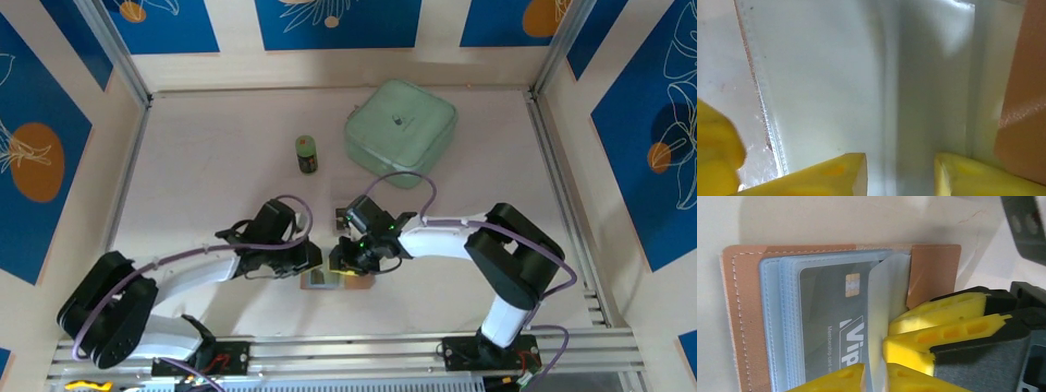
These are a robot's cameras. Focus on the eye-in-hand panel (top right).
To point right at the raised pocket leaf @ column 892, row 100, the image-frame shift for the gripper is up.
